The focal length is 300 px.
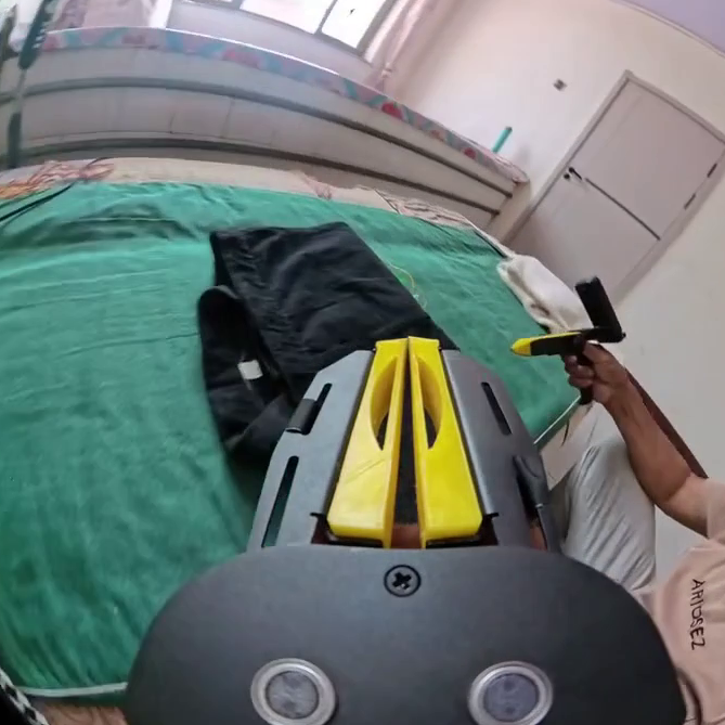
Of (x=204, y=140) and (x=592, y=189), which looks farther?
(x=592, y=189)

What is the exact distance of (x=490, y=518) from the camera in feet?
0.200

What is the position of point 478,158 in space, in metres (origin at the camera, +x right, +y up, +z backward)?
(0.744, 1.389, -1.679)

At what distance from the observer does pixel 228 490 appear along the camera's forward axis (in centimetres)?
25.2

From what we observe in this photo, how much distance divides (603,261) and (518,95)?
165.8 cm

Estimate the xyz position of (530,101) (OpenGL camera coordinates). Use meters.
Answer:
(1.333, 2.235, -1.721)

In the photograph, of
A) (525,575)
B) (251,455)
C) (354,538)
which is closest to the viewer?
(525,575)

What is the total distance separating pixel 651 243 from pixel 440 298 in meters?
2.156

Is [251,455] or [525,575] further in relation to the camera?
[251,455]

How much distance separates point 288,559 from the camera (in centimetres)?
5.3

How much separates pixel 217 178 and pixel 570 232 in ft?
7.968

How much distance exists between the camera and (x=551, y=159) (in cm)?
180.1

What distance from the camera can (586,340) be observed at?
14.29 inches

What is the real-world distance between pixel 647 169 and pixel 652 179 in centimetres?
8.5

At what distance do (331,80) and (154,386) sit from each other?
53.47 inches

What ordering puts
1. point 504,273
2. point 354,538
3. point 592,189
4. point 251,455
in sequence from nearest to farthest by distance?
point 354,538 → point 251,455 → point 504,273 → point 592,189

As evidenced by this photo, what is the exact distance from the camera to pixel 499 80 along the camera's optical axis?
6.016 feet

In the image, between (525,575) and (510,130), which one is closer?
(525,575)

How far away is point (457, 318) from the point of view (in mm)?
605

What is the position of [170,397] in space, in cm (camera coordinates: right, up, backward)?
(-19.9, -3.6, -28.4)

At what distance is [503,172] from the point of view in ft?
6.234

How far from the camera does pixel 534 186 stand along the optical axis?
198.6 centimetres

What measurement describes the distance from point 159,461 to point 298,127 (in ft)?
4.543
